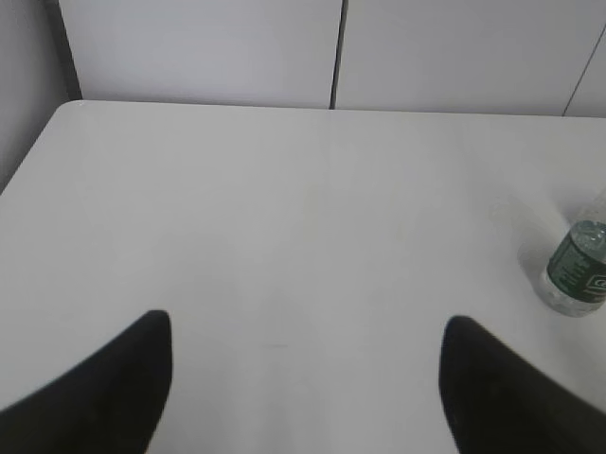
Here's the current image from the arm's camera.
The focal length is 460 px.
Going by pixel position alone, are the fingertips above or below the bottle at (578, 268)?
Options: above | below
below
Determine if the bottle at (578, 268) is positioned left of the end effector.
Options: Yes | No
No
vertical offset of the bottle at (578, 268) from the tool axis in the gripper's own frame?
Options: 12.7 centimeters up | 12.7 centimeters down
12.7 centimeters down
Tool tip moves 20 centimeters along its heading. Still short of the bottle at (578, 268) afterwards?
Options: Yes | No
Yes
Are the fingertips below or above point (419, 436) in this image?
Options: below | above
above
